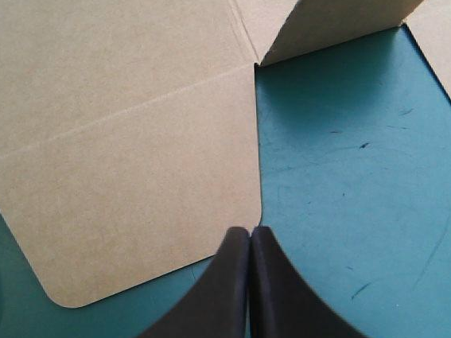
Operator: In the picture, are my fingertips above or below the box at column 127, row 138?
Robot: below
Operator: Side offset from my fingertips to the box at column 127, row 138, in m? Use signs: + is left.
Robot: +0.071
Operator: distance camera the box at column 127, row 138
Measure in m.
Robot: 0.232
